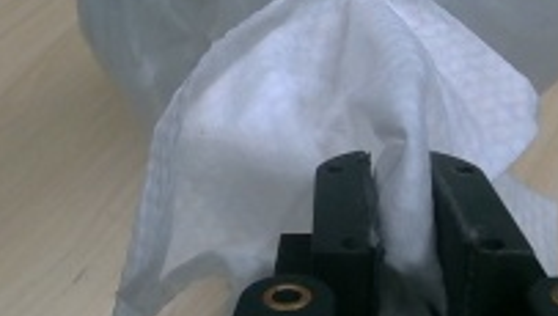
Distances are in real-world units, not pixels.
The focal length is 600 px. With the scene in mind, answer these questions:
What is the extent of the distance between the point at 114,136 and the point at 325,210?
1.261ft

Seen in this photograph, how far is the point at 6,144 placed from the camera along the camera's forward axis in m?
0.451

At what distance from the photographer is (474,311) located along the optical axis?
0.073 metres

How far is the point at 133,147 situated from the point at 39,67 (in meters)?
0.116

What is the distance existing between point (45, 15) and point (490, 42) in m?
0.425

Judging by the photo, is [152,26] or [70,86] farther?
[70,86]

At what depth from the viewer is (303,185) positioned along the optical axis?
0.119 m

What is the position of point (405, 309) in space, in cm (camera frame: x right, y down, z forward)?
(1.9, 2.3, 8.9)

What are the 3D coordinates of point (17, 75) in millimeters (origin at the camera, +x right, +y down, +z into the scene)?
(-201, -64, 488)

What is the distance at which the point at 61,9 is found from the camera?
529 mm

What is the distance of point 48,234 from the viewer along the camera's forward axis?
0.407 m

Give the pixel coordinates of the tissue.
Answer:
[336, 108]

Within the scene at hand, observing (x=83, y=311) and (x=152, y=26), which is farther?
(x=83, y=311)

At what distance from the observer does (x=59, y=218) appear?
41.3 centimetres

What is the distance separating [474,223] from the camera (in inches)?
3.06

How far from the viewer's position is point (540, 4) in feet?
0.647
